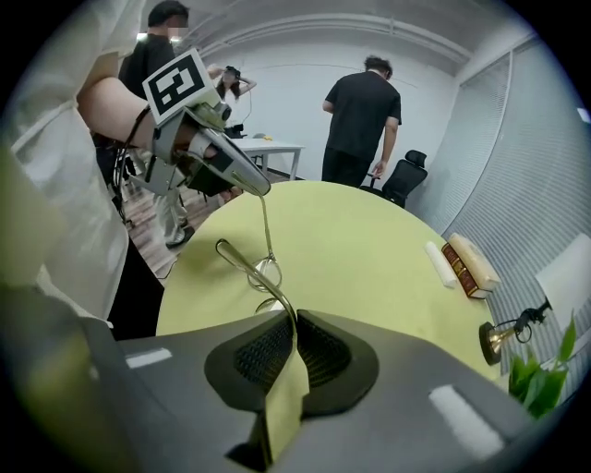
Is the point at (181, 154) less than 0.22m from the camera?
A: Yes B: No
A: Yes
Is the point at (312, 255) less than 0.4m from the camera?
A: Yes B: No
A: Yes
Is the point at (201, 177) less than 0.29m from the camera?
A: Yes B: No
A: Yes
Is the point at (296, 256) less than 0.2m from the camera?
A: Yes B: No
B: No
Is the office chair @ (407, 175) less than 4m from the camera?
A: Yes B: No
A: Yes
